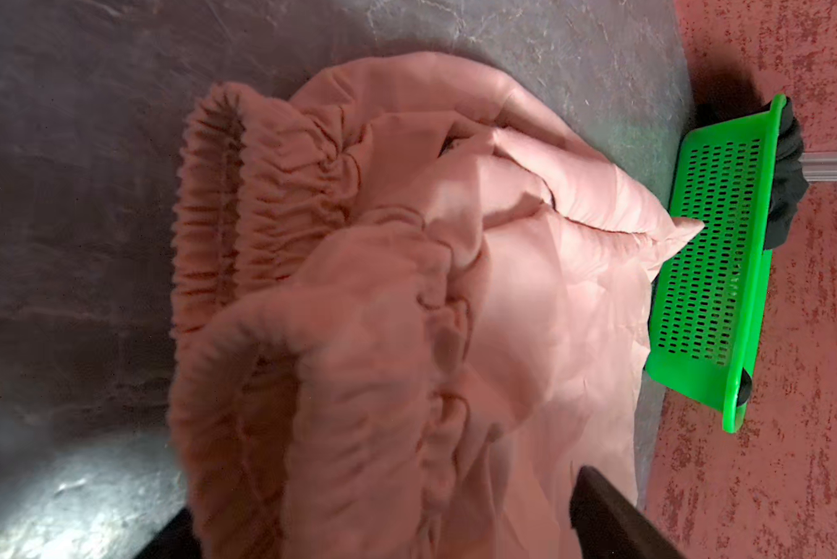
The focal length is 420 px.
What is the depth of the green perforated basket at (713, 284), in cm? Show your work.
Physical size ~ 31.2 cm
Opposite edges: (693, 398), (741, 118)
Size in pixels = sqrt((741 - 693)**2 + (398 - 118)**2) = 284 px
Distance from the camera = focal length * physical size / size in pixels = 420 * 31.2 / 284 = 46.1 cm
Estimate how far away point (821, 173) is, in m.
0.67
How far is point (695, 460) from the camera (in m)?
0.67
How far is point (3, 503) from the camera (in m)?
0.09
